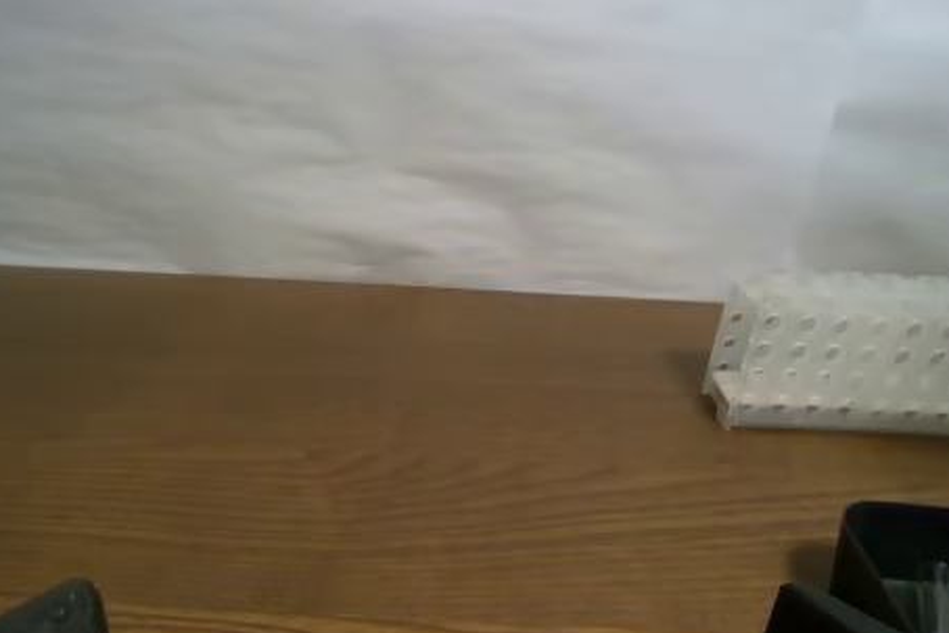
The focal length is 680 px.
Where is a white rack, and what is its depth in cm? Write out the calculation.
Location: (851, 352)
Edges: (872, 430), (879, 273)
Size in the image = sqrt((879 - 872)^2 + (430 - 273)^2) = 157 px
True size ≈ 10.5 cm
Depth = focal length * true size / size in the image = 680 * 10.5 / 157 = 45.5 cm
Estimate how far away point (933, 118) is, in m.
0.546
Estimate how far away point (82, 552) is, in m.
0.339
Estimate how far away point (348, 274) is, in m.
0.646
